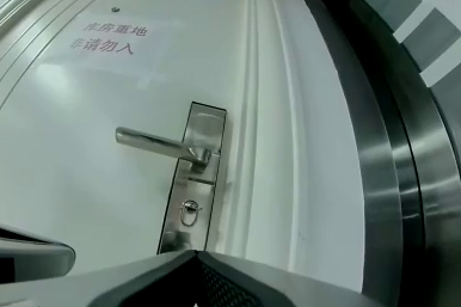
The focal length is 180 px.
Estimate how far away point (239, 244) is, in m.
0.228
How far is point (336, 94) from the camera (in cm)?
38.1
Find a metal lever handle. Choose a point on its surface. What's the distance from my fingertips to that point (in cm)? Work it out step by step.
Where the fingertips would meet: pixel (193, 247), depth ≈ 10.7 cm
Metal lever handle: pixel (133, 139), depth ≈ 21.9 cm
Forward = object depth − fingertip depth = 21.9 − 10.7 = 11.2 cm
Right of the fingertips ≈ -8.4 cm
Down from the fingertips ≈ -8.4 cm
Total distance = √(forward² + right² + down²) = √(11.2² + (-8.4)² + (-8.4)²) = 16.3 cm
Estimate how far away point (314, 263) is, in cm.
22.5
